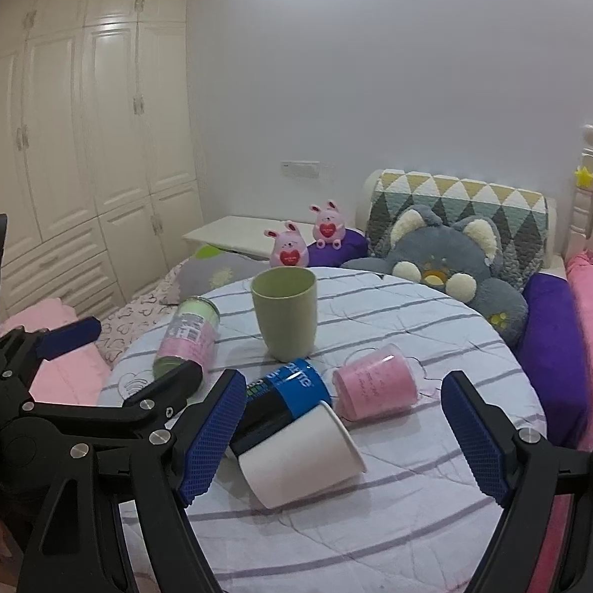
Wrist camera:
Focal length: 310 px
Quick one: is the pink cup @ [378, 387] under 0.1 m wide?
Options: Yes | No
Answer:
Yes
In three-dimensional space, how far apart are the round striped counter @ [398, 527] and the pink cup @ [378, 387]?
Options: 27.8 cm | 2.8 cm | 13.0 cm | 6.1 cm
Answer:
13.0 cm
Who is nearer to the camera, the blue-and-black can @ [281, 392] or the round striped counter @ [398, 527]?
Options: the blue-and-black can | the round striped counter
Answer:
the round striped counter
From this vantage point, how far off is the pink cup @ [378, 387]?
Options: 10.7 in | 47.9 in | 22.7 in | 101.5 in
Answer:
10.7 in
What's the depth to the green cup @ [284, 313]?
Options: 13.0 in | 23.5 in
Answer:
13.0 in
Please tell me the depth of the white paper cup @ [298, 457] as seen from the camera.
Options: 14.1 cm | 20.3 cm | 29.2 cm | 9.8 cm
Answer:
20.3 cm
